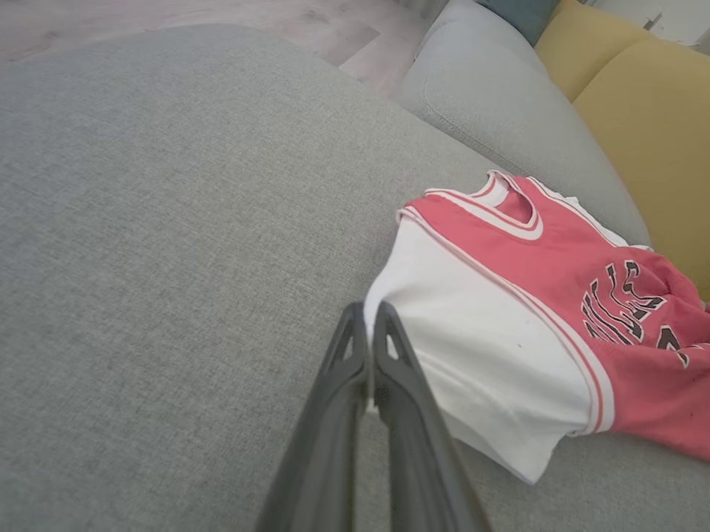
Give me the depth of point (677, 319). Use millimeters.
about 280 millimeters
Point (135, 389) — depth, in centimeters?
about 13.0 centimeters
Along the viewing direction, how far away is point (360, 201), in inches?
about 9.5 inches
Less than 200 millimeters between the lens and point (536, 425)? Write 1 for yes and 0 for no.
1
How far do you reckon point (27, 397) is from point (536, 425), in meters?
about 0.195 meters
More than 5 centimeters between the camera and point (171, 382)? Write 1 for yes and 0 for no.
1
